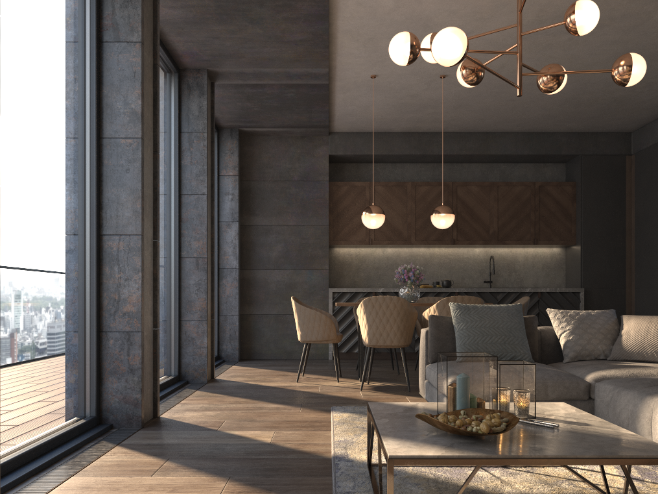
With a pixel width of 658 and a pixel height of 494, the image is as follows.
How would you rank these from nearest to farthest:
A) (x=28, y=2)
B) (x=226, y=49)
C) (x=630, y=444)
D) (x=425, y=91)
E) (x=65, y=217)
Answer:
(x=630, y=444), (x=28, y=2), (x=65, y=217), (x=226, y=49), (x=425, y=91)

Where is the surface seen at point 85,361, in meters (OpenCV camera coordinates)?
(-1.46, 0.68, 3.39)

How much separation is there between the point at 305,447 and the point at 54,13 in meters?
2.68

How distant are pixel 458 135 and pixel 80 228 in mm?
5685

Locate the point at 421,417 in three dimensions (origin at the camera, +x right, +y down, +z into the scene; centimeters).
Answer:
(33, 61, 200)

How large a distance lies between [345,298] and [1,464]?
17.9 feet

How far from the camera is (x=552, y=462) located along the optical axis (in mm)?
1715

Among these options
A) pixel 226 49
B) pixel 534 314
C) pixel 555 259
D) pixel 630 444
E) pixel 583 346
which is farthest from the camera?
pixel 555 259

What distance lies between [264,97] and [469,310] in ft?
11.8

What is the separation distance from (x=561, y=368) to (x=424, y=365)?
0.94 m

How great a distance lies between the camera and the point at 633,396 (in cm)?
286

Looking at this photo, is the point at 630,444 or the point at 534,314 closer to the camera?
the point at 630,444

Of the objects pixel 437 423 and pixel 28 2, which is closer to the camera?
pixel 437 423

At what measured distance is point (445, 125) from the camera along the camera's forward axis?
24.9ft

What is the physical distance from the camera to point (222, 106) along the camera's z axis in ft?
22.1

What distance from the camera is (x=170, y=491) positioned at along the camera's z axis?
7.59 feet

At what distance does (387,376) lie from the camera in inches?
233

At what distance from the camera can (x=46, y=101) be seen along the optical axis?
9.98ft

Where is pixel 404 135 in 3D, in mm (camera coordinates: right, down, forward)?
(1022, -1483, 7883)

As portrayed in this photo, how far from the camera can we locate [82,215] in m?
3.42

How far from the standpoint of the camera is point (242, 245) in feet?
25.4

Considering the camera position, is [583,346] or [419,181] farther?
[419,181]

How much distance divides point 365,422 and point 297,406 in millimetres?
813
